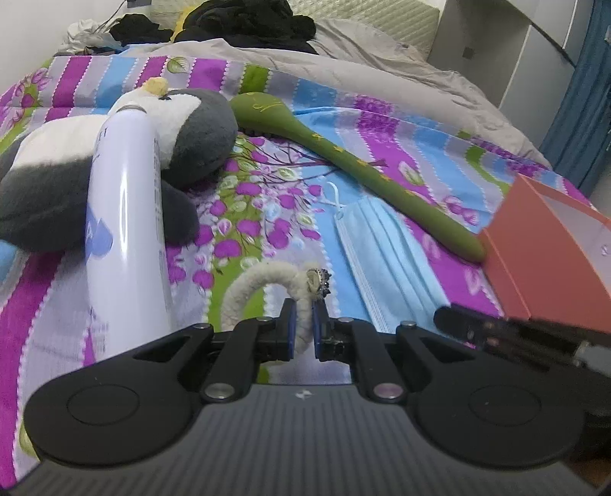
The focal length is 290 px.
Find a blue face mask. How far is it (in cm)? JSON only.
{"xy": [397, 283], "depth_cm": 22.9}
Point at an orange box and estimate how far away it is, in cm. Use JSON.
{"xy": [548, 245], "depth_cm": 21.0}
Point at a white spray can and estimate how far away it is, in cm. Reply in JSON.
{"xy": [130, 300], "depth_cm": 14.4}
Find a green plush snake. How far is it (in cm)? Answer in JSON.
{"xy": [262, 112], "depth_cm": 41.5}
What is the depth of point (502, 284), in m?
0.274
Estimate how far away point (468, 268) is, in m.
0.310
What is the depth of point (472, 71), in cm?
164.5
